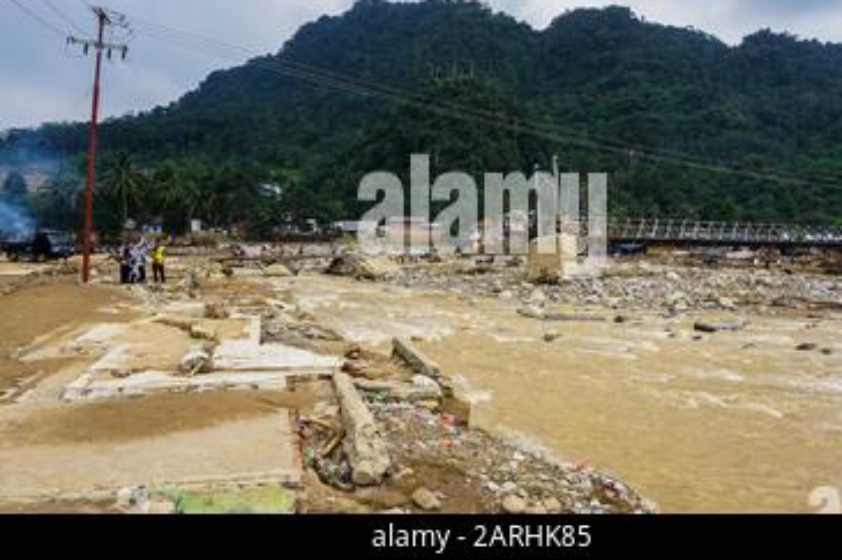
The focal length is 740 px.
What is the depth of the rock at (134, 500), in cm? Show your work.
Edges: (115, 498), (149, 498)
True span ~ 20.9 cm
Span in the image = 149 - 115 = 34 px
Distance = focal length * true span / span in the image = 740 * 20.9 / 34 = 454.9 cm
